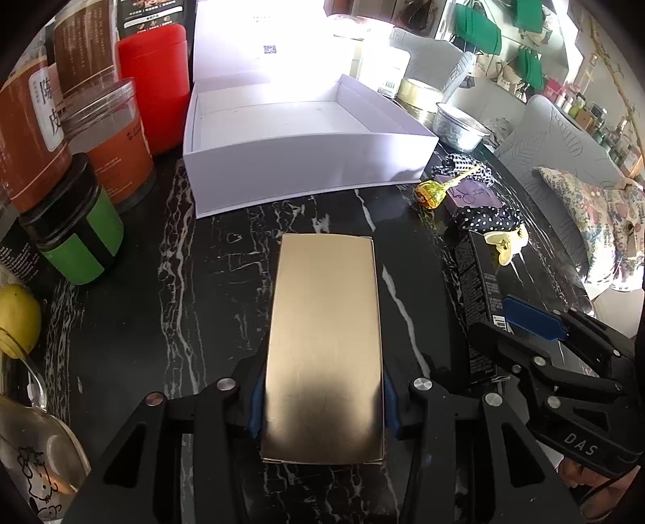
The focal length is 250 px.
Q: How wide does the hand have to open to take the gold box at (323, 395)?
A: 4.3 cm
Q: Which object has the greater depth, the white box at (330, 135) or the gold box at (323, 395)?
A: the white box
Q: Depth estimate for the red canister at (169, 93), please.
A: 16.8 cm
